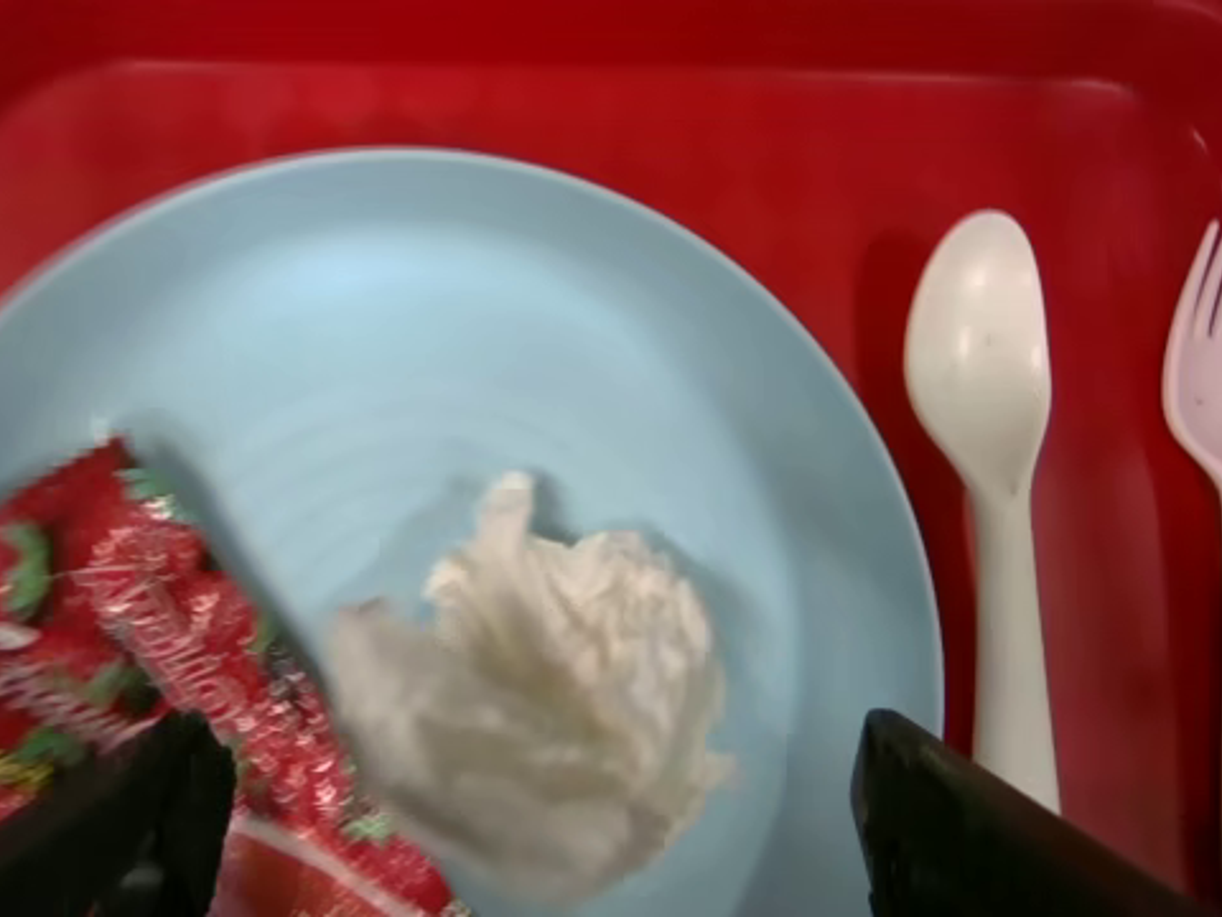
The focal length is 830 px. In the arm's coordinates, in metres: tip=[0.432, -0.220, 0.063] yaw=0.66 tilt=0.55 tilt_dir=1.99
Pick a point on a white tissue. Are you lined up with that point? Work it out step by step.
White tissue: at (528, 714)
Spot straight below the gripper: (491, 667)
Gap right in the picture ≈ 0.007 m
Gap up in the picture ≈ -0.009 m
Picture right, in the arm's axes = (cos(yaw), sin(yaw)) = (cos(0.66), sin(0.66)) = (0.790, 0.613)
Picture up, in the arm's axes = (-sin(yaw), cos(yaw)) = (-0.613, 0.790)
Move = gap right × picture right + gap up × picture up = 0.007 × (0.790, 0.613) + (-0.009) × (-0.613, 0.790) = (0.011, -0.003) m
Target = tip + move = (0.432, -0.220) + (0.011, -0.003) = (0.443, -0.223) m
Length of the move = √(0.011² + (-0.003)²) = 0.011 m
Lined up (within 0.02 m)? 0.011 < 0.02, so yes
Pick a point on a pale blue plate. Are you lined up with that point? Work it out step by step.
Pale blue plate: at (370, 327)
Spot straight below the gripper: (491, 667)
Gap right in the picture ≈ -0.024 m
Gap up in the picture ≈ 0.063 m
Picture right, in the arm's axes = (cos(yaw), sin(yaw)) = (cos(0.66), sin(0.66)) = (0.790, 0.613)
Picture up, in the arm's axes = (-sin(yaw), cos(yaw)) = (-0.613, 0.790)
Move = gap right × picture right + gap up × picture up = -0.024 × (0.790, 0.613) + 0.063 × (-0.613, 0.790) = (-0.058, 0.035) m
Target = tip + move = (0.432, -0.220) + (-0.058, 0.035) = (0.374, -0.185) m
Length of the move = √((-0.058)² + 0.035²) = 0.068 m
Lined up (within 0.02 m)? 0.068 ≥ 0.02, so no
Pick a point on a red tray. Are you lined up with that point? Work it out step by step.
Red tray: at (810, 123)
Spot straight below the gripper: (491, 667)
Gap right in the picture ≈ 0.066 m
Gap up in the picture ≈ 0.112 m
Picture right, in the arm's axes = (cos(yaw), sin(yaw)) = (cos(0.66), sin(0.66)) = (0.790, 0.613)
Picture up, in the arm's axes = (-sin(yaw), cos(yaw)) = (-0.613, 0.790)
Move = gap right × picture right + gap up × picture up = 0.066 × (0.790, 0.613) + 0.112 × (-0.613, 0.790) = (-0.017, 0.129) m
Target = tip + move = (0.432, -0.220) + (-0.017, 0.129) = (0.415, -0.091) m
Length of the move = √((-0.017)² + 0.129²) = 0.130 m
Lined up (within 0.02 m)? 0.130 ≥ 0.02, so no
